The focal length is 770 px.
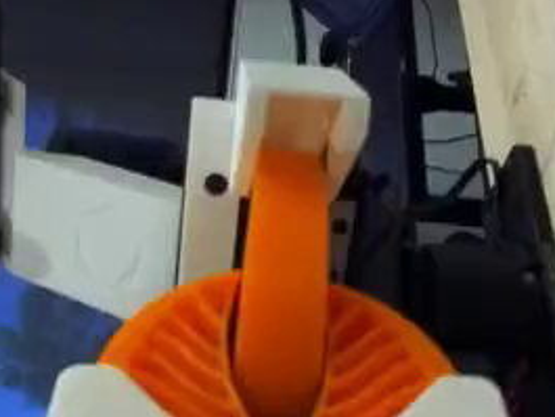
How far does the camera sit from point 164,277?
29.6 centimetres

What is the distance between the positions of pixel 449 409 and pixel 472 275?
0.304 metres

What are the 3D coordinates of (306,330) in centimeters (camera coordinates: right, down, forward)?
(0.5, 2.2, 13.7)

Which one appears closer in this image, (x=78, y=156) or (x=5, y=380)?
(x=78, y=156)

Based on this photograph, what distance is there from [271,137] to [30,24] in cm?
275.4

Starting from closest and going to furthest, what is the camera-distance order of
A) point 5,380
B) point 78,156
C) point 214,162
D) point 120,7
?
point 214,162 → point 78,156 → point 5,380 → point 120,7

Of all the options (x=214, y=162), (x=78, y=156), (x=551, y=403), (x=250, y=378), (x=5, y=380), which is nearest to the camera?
(x=250, y=378)

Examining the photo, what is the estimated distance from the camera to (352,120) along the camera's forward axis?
6.79 inches

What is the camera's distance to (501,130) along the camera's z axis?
544 millimetres

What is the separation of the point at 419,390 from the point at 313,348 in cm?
2.0

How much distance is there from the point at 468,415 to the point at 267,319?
3.8 cm

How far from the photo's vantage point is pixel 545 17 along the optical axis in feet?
1.611

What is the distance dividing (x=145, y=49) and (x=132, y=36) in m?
0.069

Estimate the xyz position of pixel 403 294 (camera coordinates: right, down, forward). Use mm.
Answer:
(70, 48, 426)

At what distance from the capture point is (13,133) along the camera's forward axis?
320mm

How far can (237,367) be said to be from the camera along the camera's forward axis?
0.135 metres

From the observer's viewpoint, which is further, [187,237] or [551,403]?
[551,403]

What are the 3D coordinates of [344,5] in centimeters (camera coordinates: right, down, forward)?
(8.5, -25.9, 99.8)

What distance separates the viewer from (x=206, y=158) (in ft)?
0.841

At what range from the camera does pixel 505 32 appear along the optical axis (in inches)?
22.27

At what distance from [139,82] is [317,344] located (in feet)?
8.545

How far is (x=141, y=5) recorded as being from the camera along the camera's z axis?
2801 millimetres

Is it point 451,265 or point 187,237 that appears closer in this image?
point 187,237
